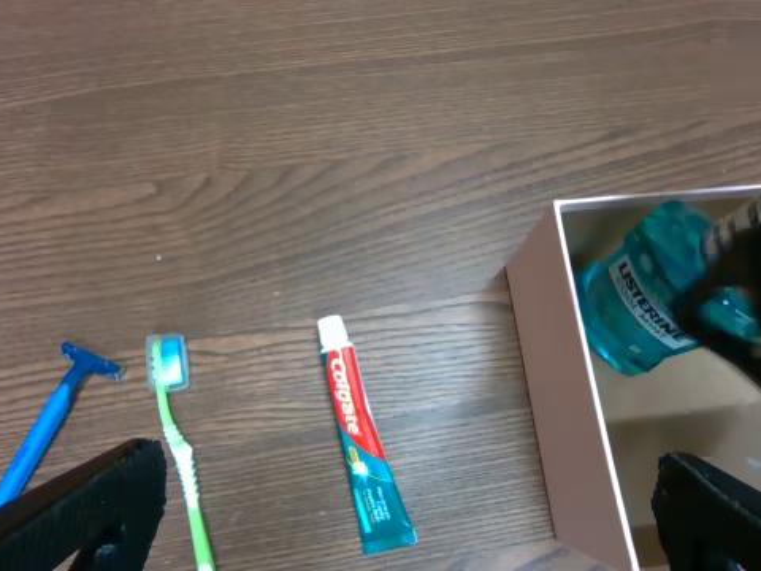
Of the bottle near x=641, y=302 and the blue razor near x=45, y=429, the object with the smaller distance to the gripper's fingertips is the bottle.
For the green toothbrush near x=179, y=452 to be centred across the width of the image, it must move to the right.
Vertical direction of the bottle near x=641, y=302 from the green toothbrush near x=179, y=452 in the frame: up
